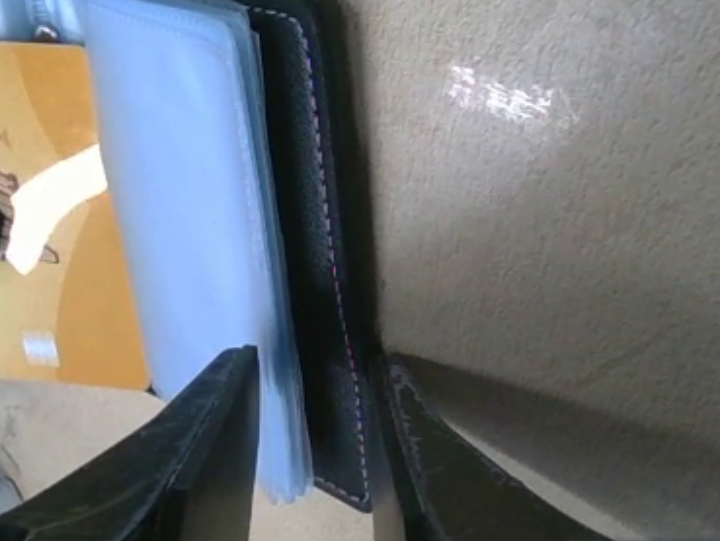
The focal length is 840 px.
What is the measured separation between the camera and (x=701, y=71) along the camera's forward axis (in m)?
0.094

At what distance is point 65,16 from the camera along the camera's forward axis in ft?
0.522

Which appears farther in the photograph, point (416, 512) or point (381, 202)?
point (381, 202)

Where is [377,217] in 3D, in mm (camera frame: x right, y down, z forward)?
(3, -9, 137)

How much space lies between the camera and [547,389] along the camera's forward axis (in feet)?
0.425

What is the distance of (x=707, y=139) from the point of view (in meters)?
0.097

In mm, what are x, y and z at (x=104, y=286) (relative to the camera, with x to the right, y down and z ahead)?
(-57, 3, 186)

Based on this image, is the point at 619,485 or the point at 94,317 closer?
the point at 619,485

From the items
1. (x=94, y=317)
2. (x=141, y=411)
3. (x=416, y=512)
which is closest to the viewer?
(x=416, y=512)

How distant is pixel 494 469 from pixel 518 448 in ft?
0.155

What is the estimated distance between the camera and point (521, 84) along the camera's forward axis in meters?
0.110

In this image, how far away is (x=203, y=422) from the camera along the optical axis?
10.7cm

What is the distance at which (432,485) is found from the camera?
0.088 meters

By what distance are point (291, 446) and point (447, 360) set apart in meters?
0.040

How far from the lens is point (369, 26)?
0.397 feet

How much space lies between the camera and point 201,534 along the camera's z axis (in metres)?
0.094

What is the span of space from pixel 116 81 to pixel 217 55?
3.1 centimetres

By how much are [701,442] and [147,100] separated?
0.338 ft

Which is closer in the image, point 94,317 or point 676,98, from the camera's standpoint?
point 676,98

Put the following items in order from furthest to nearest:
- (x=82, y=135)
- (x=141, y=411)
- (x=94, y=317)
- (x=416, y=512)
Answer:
(x=141, y=411) → (x=94, y=317) → (x=82, y=135) → (x=416, y=512)

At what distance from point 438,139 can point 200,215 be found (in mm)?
48

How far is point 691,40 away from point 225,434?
0.245ft

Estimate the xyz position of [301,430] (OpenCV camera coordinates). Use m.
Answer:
(-0.011, 0.030, 0.161)
